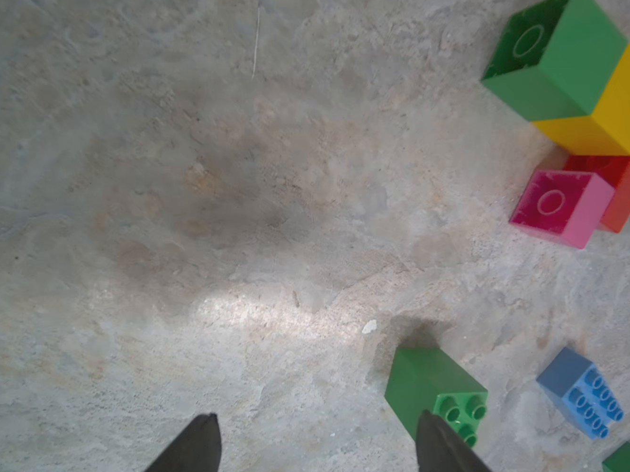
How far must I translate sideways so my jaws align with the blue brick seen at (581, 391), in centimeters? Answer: 17.0 centimeters to the right
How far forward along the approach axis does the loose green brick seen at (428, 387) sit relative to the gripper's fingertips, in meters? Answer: 0.047 meters
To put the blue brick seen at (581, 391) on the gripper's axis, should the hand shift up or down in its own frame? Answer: down
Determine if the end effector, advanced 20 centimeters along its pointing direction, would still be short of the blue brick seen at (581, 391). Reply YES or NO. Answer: NO
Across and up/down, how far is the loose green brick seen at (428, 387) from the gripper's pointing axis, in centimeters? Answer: 5.3 centimeters to the right and 3.9 centimeters down
